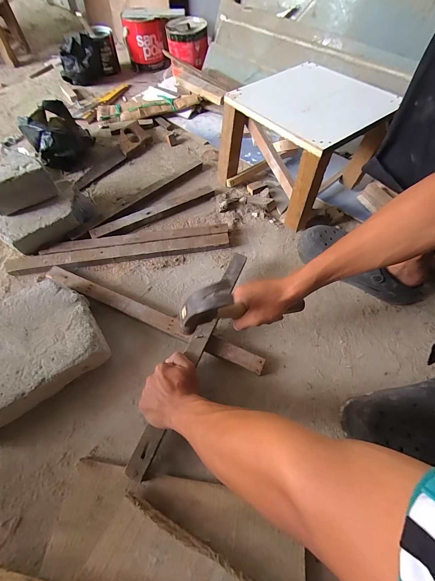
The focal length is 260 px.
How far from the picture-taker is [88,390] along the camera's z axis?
0.462 meters

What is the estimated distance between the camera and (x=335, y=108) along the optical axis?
56.0cm

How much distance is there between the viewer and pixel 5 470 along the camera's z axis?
406 millimetres

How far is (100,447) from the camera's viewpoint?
0.426 m

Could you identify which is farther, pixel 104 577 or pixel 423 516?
pixel 104 577

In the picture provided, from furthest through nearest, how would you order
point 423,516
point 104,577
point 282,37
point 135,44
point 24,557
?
point 135,44, point 282,37, point 24,557, point 104,577, point 423,516

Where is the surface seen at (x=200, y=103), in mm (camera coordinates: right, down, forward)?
(-58, -644, 882)

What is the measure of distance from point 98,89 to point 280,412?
1.252 m

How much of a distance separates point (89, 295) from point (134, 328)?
0.396 feet

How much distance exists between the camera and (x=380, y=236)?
32.5 centimetres

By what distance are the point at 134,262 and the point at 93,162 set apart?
384mm

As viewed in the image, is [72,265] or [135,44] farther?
[135,44]

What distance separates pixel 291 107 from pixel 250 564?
0.789 metres

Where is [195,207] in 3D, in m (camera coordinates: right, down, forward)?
(-0.061, -0.225, 0.693)

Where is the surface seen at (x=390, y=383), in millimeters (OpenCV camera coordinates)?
(328, 177, 485)

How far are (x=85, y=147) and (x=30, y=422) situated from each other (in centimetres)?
70.0

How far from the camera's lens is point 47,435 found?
16.93 inches

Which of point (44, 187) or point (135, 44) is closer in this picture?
point (44, 187)

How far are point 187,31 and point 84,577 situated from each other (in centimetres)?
139.0

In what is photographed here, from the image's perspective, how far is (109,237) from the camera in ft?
1.972

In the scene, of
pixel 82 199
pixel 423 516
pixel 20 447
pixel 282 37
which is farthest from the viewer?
pixel 282 37

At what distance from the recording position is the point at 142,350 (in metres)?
0.503

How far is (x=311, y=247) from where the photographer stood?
561 millimetres
